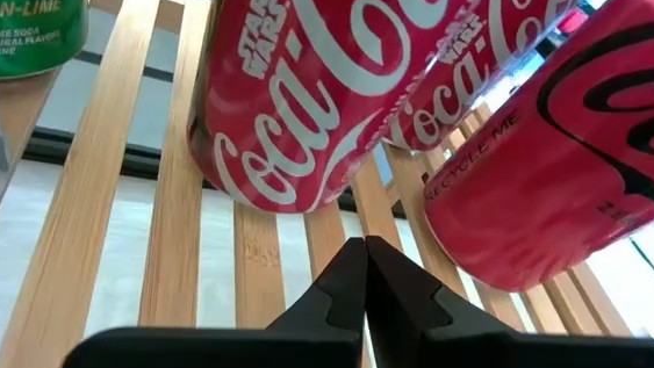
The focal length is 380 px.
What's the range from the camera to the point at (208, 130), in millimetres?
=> 120 mm
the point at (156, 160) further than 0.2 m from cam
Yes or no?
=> Yes
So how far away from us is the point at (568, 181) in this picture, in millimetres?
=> 119 mm
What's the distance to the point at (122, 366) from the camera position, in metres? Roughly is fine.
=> 0.03 m
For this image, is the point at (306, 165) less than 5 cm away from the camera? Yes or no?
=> No
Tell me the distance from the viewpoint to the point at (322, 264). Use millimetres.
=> 134 mm
